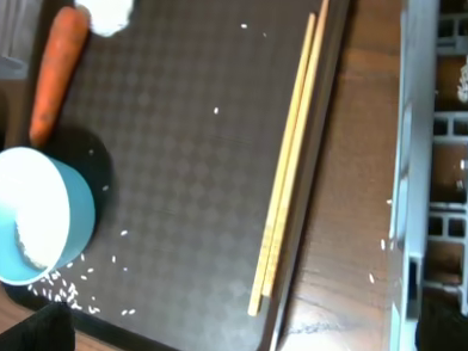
Q: To slide the carrot away from the centre of the photo, which side of it should I push, right or left?
A: Right
Q: A puck slides from the carrot horizontally toward the right border of the image. Will it go over the image's central vertical line?
A: Yes
